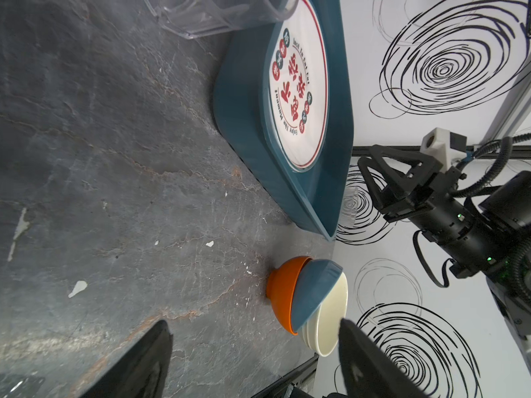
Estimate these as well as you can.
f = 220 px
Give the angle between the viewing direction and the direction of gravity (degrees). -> 61°
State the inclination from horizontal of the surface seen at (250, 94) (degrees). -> 76°
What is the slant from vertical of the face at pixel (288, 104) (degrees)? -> 88°
